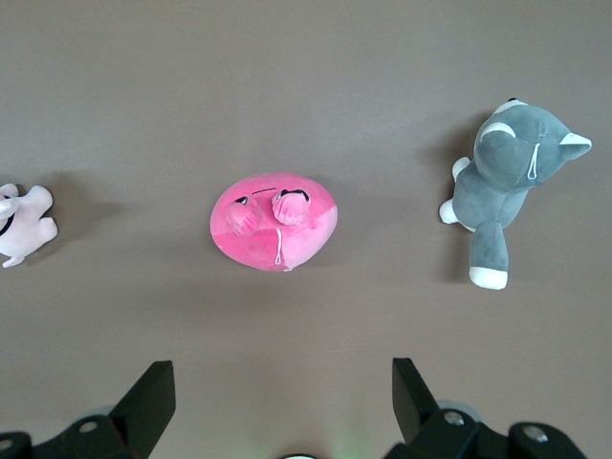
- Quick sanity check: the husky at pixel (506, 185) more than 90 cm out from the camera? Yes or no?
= no
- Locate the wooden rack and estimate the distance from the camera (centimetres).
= no wooden rack in view
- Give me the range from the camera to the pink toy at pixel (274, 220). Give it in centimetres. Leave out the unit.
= 48.4
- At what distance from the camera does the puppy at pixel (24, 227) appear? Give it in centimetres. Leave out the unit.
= 58.6
